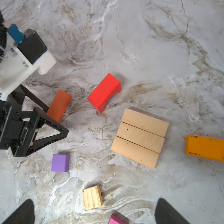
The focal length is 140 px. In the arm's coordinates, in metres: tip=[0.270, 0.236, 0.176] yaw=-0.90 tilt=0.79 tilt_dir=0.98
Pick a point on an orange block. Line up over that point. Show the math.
Orange block: at (210, 148)
Spot straight below the gripper: (122, 183)
Error right in the picture ≈ 0.132 m
Error up in the picture ≈ 0.047 m
Picture right, in the arm's axes = (cos(yaw), sin(yaw)) = (cos(-0.90), sin(-0.90)) = (0.622, -0.783)
Picture up, in the arm's axes = (-sin(yaw), cos(yaw)) = (0.783, 0.622)
Move = error right × picture right + error up × picture up = 0.132 × (0.622, -0.783) + 0.047 × (0.783, 0.622) = (0.119, -0.074) m
Goal = tip + move = (0.270, 0.236) + (0.119, -0.074) = (0.389, 0.162) m
Distance to move = √(0.119² + (-0.074)²) = 0.140 m
Lined up before moving (within 0.02 m)? 0.140 ≥ 0.02, so no
